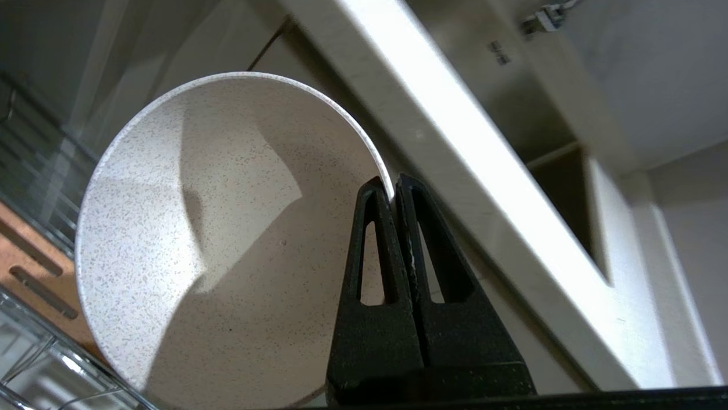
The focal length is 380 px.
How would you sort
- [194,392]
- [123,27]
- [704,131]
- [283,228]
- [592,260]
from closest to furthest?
[194,392] → [283,228] → [123,27] → [592,260] → [704,131]

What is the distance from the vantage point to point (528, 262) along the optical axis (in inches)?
14.46

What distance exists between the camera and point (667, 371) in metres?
0.479

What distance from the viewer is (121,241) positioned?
0.504 feet

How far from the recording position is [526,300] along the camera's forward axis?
0.400 metres

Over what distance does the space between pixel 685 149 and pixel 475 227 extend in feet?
2.418

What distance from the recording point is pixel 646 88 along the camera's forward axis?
2.498 ft

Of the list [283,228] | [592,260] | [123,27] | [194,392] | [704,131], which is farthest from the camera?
[704,131]

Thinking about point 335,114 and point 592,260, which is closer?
point 335,114

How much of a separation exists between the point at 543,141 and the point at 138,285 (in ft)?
2.567

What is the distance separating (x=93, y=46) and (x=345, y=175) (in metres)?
0.308

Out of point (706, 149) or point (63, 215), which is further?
point (706, 149)

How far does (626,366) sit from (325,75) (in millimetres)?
445

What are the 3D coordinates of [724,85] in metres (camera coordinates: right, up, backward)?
(0.680, 0.225, -0.706)

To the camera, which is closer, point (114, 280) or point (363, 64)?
point (114, 280)

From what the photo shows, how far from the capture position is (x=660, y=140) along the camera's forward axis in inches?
31.68

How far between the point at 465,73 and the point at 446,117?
452 mm

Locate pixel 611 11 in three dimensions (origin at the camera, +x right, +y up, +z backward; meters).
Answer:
(0.471, 0.367, -0.714)

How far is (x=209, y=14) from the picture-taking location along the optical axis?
33.0 centimetres

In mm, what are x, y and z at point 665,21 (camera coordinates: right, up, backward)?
(553, 336, -688)

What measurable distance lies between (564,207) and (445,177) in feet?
1.407

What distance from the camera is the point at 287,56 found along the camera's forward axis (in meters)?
0.347

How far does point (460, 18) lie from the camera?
68.8 centimetres
